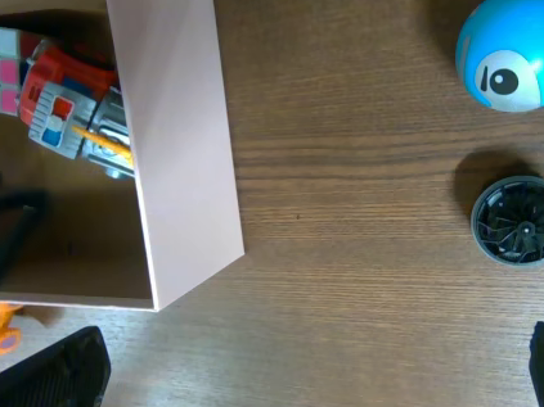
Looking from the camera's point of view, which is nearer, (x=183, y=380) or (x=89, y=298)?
(x=89, y=298)

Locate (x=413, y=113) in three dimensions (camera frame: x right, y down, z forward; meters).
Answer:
(0.089, -0.056, 0.253)

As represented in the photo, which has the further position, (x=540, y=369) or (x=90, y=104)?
(x=90, y=104)

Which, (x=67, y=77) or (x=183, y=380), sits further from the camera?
(x=183, y=380)

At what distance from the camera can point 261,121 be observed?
0.294 m

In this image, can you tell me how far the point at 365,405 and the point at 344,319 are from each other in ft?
0.227

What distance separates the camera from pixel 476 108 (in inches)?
9.41

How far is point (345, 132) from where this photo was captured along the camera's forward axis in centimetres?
27.2

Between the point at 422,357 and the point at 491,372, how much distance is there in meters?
0.045

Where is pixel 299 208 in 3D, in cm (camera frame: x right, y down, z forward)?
(2.0, 0.4, 29.5)

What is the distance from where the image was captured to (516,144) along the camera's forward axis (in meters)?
0.234

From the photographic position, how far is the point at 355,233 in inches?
11.13

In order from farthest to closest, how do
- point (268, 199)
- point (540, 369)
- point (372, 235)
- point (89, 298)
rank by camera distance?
point (268, 199) > point (372, 235) > point (89, 298) > point (540, 369)

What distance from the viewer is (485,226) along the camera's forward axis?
228 millimetres

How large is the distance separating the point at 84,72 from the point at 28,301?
0.146 m

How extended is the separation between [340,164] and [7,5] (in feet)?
0.781

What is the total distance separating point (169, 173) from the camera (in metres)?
0.243

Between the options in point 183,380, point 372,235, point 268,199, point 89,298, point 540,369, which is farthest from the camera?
point 183,380

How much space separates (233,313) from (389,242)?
0.138 metres

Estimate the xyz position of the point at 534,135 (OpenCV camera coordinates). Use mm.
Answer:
(153, -40, 230)

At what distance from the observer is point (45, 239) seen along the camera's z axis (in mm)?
390

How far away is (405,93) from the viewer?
9.96 inches

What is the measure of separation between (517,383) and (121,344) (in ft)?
1.053
